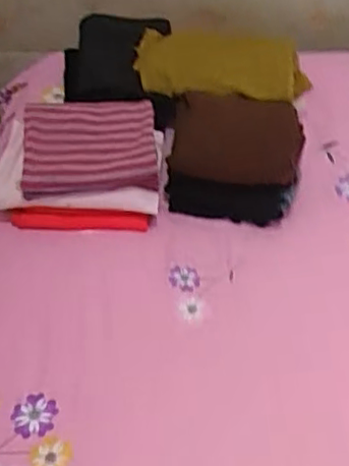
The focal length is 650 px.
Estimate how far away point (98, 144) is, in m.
1.016
